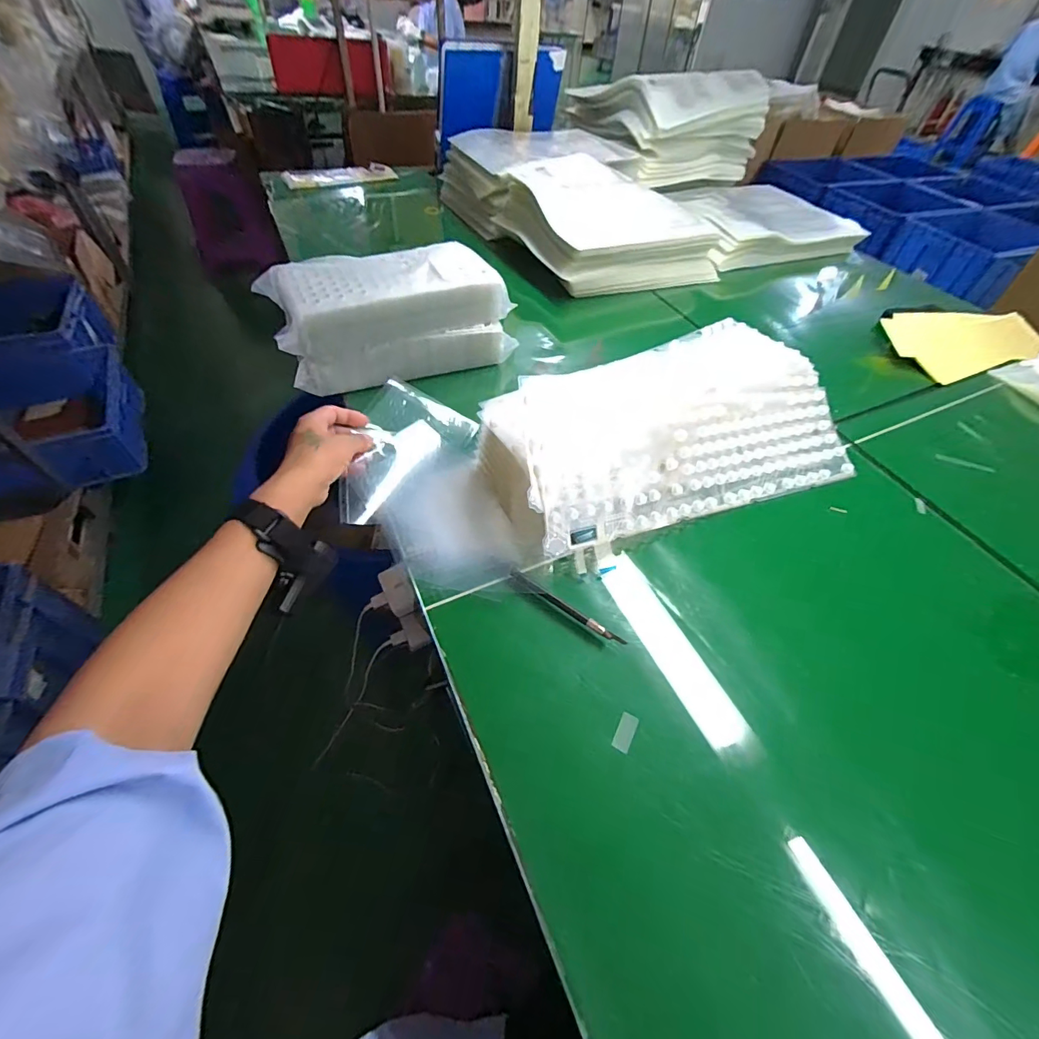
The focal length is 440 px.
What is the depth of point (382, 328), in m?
0.54
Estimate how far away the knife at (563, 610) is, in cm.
41.2
